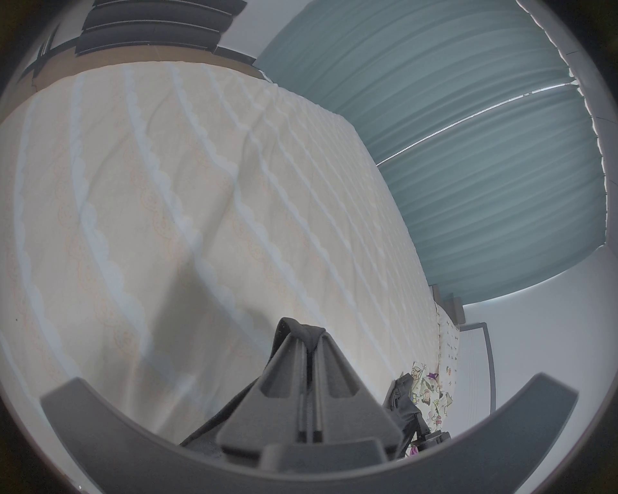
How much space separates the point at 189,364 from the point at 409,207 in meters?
1.572

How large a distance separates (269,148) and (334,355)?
288 millimetres

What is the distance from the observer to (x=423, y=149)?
98.6 centimetres

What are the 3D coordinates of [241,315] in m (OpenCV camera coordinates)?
(-0.064, 0.066, 0.146)

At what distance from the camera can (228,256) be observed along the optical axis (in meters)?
0.155

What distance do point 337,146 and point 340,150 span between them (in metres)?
0.018

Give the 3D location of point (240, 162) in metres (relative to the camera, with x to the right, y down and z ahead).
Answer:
(-0.086, -0.109, 0.193)

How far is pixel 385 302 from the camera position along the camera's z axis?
387 millimetres

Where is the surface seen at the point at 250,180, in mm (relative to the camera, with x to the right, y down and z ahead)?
(-75, -86, 201)

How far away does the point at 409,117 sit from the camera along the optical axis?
3.051ft

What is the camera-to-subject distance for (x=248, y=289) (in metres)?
0.161

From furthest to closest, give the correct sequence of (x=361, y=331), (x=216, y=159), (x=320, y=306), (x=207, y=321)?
(x=361, y=331) > (x=320, y=306) > (x=216, y=159) > (x=207, y=321)

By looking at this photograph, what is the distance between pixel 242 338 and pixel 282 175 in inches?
9.03

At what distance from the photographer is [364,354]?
266mm

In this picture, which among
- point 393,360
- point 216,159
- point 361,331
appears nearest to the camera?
point 216,159

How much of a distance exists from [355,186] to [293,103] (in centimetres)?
30.7

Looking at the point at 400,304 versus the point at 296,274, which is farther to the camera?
the point at 400,304

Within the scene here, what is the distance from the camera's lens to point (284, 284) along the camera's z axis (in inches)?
7.62

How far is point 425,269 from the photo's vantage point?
1.471 metres

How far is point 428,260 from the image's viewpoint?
1404 mm

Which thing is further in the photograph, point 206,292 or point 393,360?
point 393,360

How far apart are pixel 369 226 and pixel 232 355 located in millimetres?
426

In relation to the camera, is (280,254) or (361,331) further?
(361,331)
